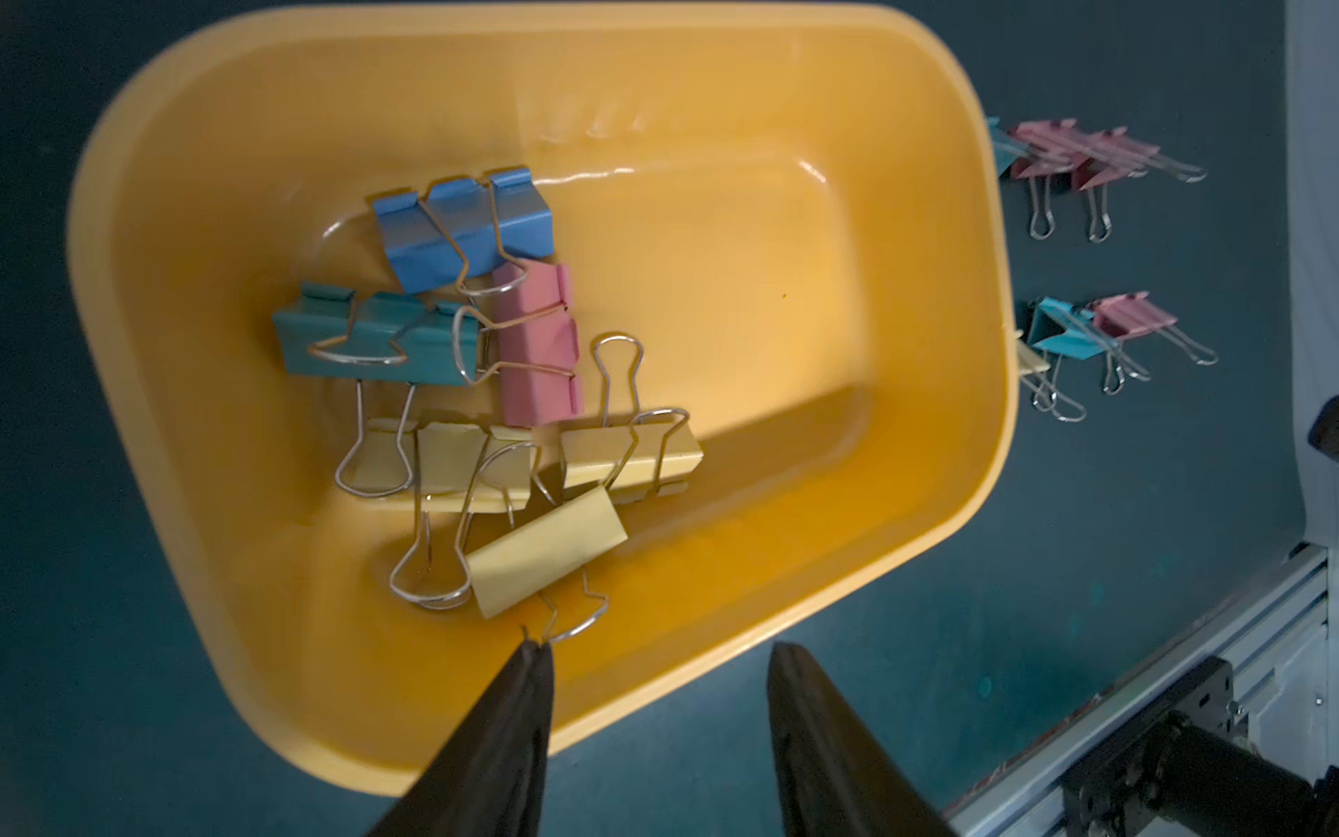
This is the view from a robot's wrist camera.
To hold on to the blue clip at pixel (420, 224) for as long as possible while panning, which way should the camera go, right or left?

left

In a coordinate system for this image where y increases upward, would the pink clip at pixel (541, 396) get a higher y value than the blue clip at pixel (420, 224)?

no

